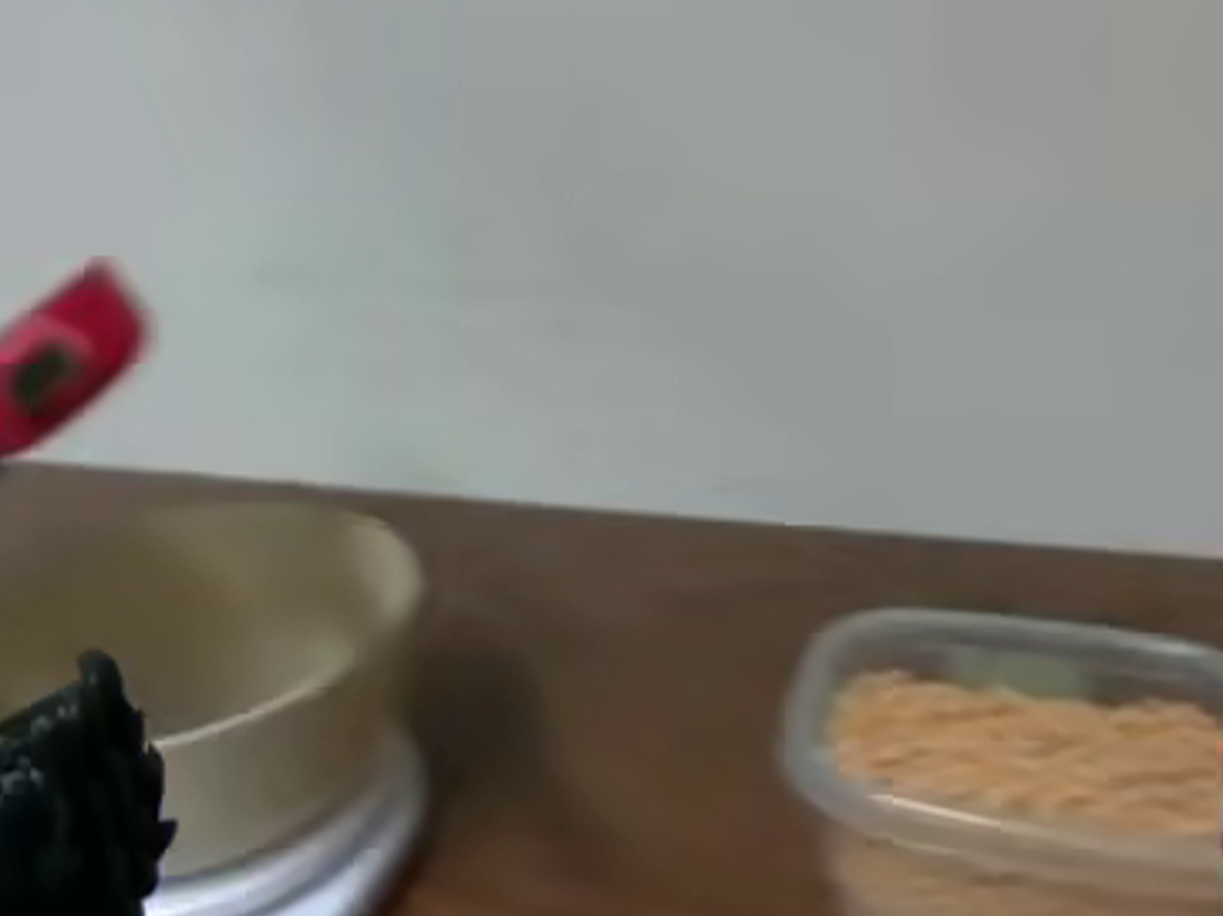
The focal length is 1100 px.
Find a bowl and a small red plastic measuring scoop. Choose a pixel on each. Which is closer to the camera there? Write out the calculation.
Bowl: at (247, 601), depth ≈ 44.3 cm
Small red plastic measuring scoop: at (28, 378), depth ≈ 27.7 cm
Compare the depths: 27.7 < 44.3
Closer to the camera: small red plastic measuring scoop
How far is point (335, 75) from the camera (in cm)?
62.7
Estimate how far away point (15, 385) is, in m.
0.277
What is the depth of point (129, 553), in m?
0.431
